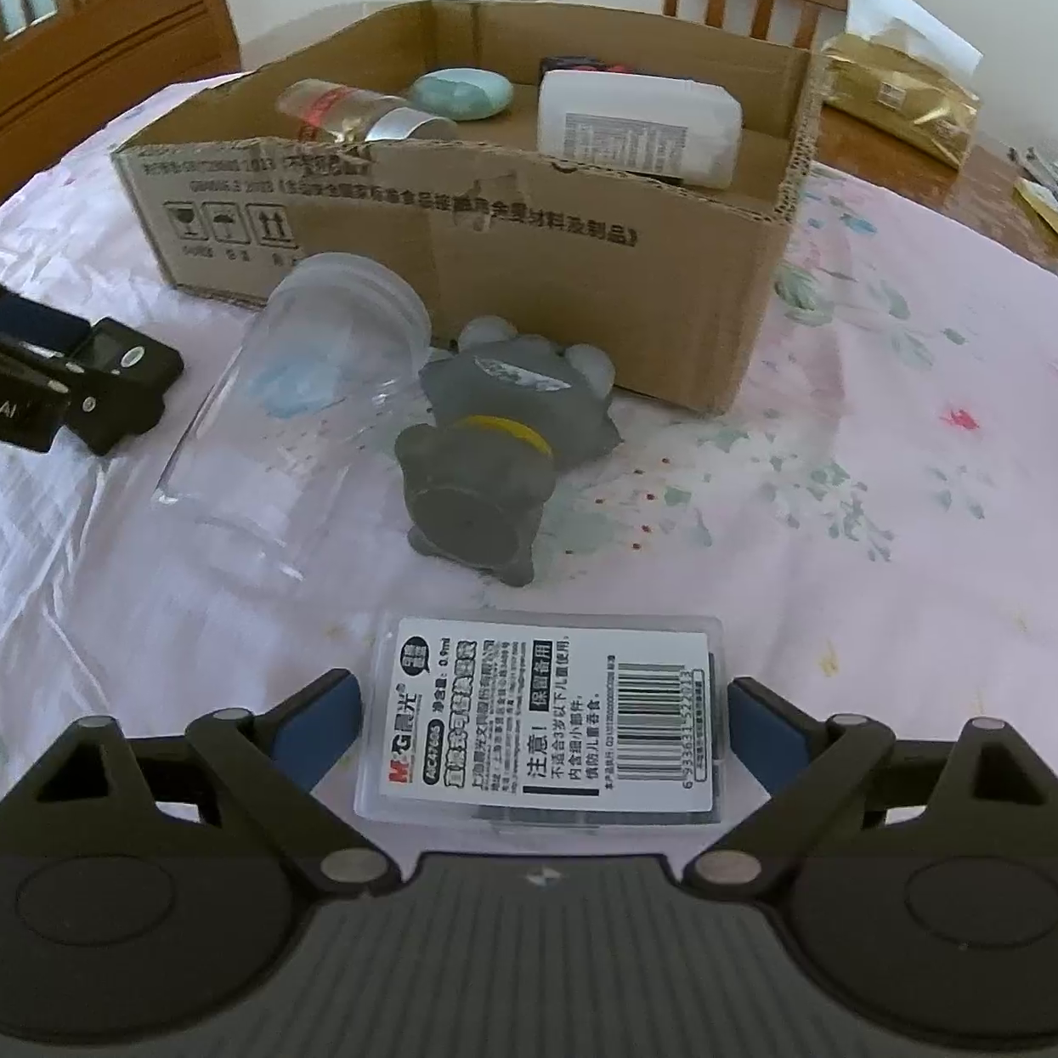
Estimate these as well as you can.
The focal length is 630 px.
For someone standing behind the camera and facing the same way, is the gold packet located at column 904, row 97 to their right or left of the grey figurine? -> right
To hide the gold packet located at column 904, row 97, which half of the photo should you cover, the right or left? -> right
If the only one of the gold packet located at column 904, row 97 and the grey figurine left unmoved is the one nearest the lens, is the gold packet located at column 904, row 97 left unmoved? -> no
If the gold packet located at column 904, row 97 and the grey figurine were lined up directly in front of the lens without changing how far each is from it, which would be at least partly hidden, the grey figurine or the gold packet located at column 904, row 97? -> the gold packet
Scanning upward from the bottom edge of the image, which of the gold packet located at column 904, row 97 or the grey figurine do you hit first? -> the grey figurine
